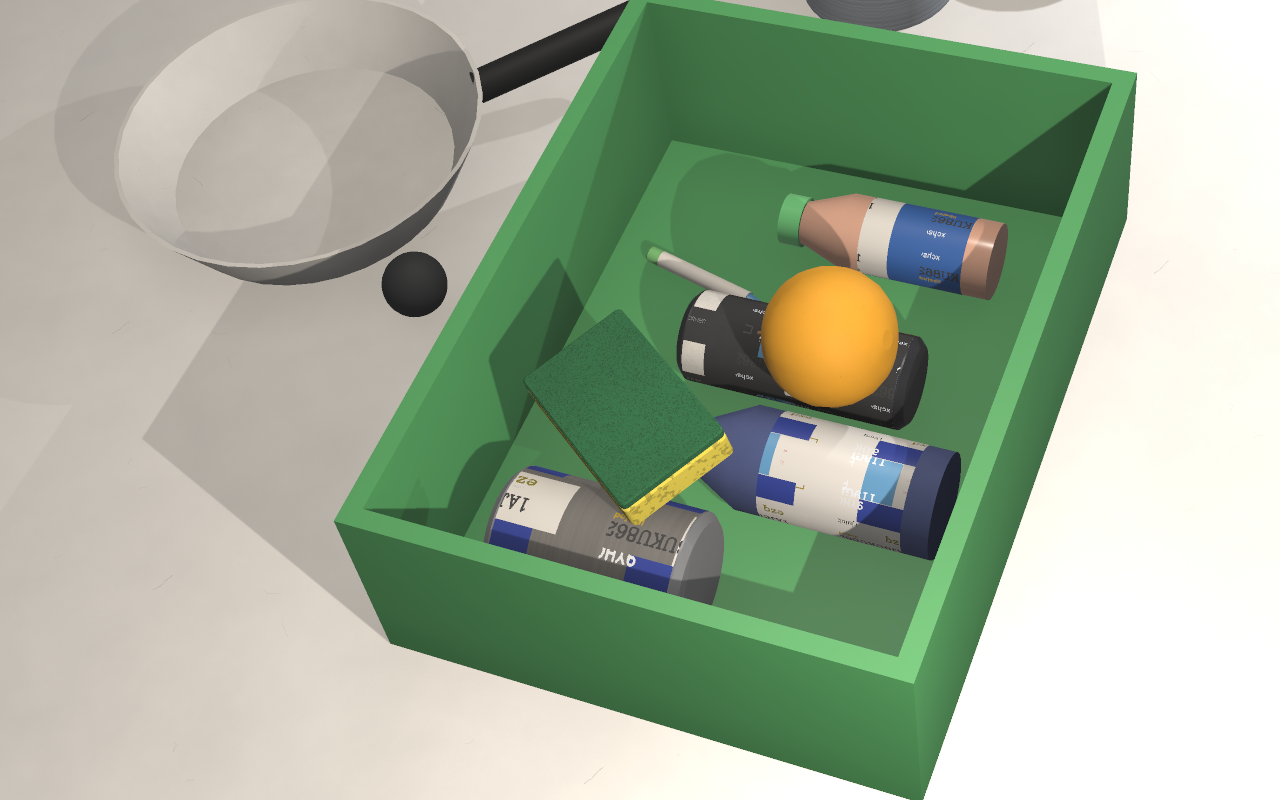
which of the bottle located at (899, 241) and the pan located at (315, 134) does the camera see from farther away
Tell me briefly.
Probably the pan.
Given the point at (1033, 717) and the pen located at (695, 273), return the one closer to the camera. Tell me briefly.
The point at (1033, 717) is closer.
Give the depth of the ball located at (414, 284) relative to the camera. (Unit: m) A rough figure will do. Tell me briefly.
The camera is 1.22 meters from the ball located at (414, 284).
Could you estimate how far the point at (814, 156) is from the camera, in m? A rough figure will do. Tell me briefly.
Somewhere near 1.27 meters.
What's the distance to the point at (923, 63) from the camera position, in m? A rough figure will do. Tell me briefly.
Somewhere near 1.17 meters.
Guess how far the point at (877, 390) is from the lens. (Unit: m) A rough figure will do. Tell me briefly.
I'd say 1.12 meters.
